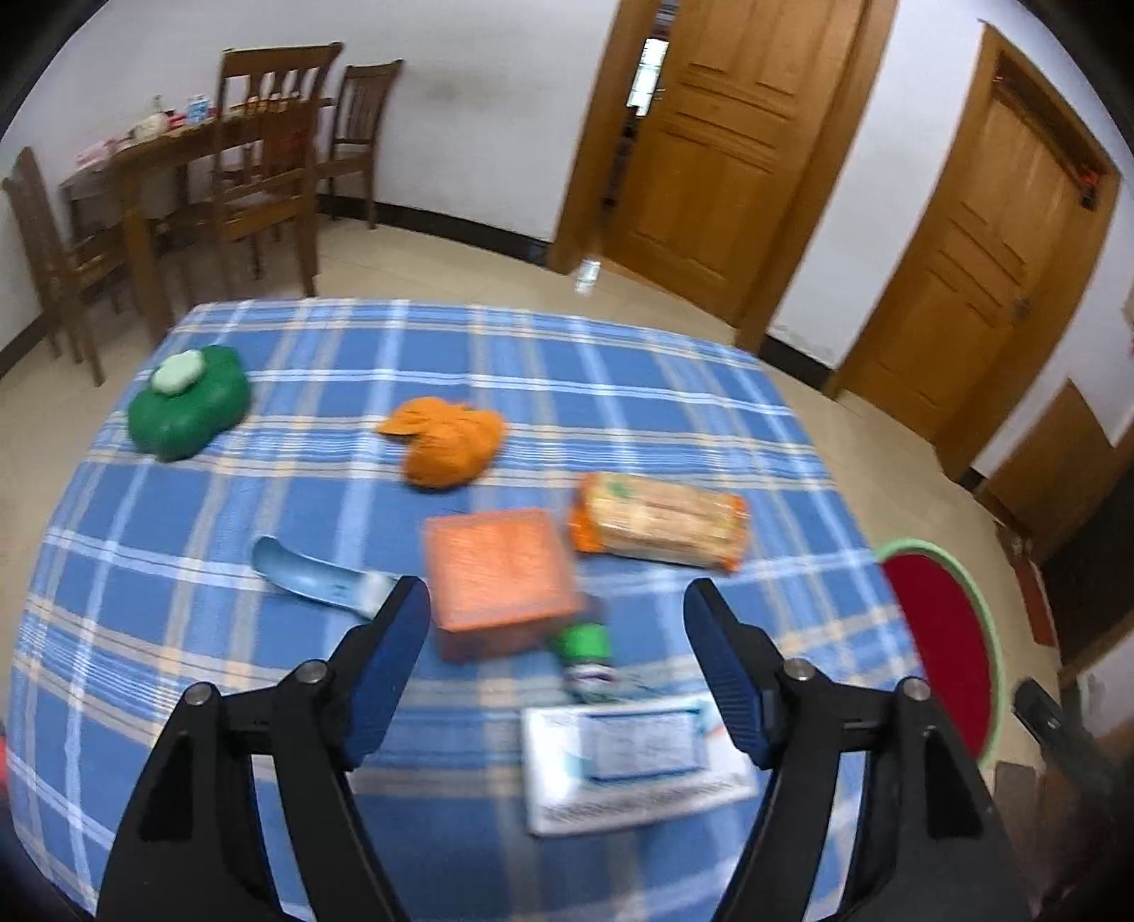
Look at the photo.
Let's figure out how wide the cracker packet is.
4.3 cm.
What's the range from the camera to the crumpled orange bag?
20.9 cm.
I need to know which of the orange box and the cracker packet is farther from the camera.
The cracker packet.
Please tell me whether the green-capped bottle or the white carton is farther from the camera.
The green-capped bottle.
